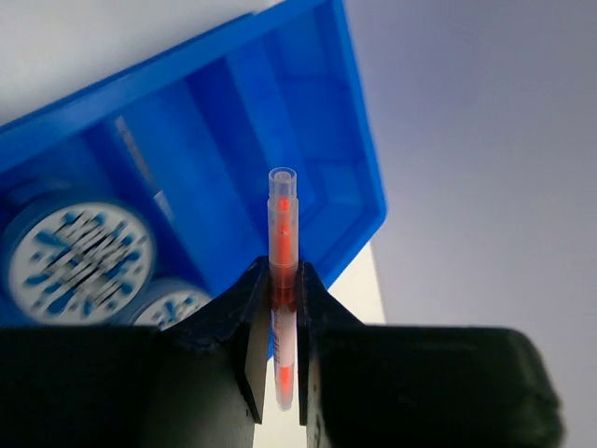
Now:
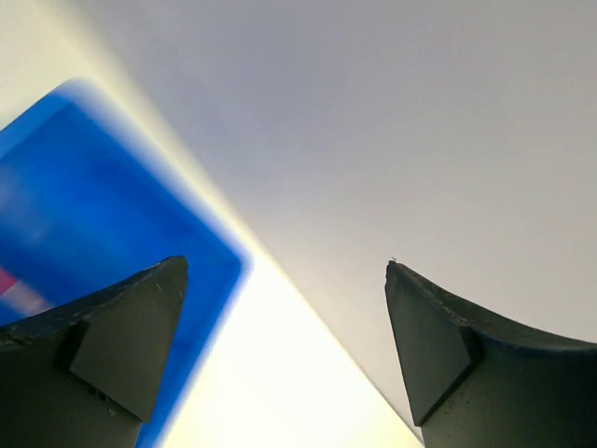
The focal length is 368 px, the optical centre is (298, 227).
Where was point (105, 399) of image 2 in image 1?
on the gripper
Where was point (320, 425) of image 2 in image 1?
hidden
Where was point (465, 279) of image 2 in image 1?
[566, 295]
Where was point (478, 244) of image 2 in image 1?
out of view
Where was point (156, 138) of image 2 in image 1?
hidden
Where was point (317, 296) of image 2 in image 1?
[390, 274]
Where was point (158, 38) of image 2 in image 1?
out of view
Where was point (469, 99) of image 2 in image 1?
out of view
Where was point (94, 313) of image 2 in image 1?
on the gripper
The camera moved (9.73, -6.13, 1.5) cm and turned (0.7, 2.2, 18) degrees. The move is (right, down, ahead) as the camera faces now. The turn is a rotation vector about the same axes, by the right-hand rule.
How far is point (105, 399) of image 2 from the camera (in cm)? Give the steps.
In image 1: it moves with the camera, so can't triangulate
Depth ≈ 9.0 cm
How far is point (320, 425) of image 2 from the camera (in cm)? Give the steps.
In image 1: hidden, so can't triangulate
Depth ≈ 52.2 cm
